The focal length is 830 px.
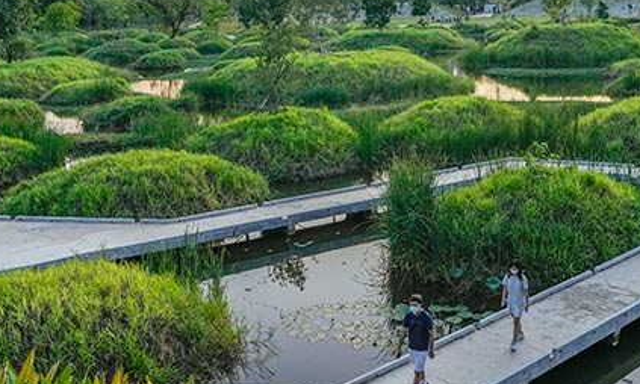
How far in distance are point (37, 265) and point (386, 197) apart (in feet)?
15.4

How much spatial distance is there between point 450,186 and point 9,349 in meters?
7.78

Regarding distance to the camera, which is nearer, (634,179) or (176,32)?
(634,179)

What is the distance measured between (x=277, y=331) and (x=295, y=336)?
0.25 m

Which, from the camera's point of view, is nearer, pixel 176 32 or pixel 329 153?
pixel 329 153

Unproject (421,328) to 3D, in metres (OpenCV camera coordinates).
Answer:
(0.83, 1.12, 6.85)

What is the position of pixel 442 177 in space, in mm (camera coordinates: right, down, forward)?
(2196, -261, 15011)

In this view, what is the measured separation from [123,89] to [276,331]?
838 inches

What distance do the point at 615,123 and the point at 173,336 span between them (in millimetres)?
11843

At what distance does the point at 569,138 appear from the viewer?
54.2 feet

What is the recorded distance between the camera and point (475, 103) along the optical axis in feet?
61.7

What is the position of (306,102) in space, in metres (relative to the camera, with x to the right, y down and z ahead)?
(-0.42, -2.75, 25.38)

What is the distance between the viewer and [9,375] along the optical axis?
5698 mm

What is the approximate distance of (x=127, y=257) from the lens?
37.1ft

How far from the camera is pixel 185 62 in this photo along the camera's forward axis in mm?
41600

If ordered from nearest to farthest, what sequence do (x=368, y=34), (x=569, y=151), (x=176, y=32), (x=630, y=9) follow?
(x=569, y=151) → (x=368, y=34) → (x=176, y=32) → (x=630, y=9)

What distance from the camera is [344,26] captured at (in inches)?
2232

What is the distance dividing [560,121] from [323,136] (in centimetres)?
492

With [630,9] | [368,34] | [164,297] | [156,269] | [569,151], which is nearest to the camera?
[164,297]

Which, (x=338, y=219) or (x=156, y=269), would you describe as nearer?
(x=156, y=269)

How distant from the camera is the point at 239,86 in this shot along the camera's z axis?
88.5 feet

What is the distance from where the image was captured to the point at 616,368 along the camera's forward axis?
8613 mm

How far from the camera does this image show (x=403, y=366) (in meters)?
7.63
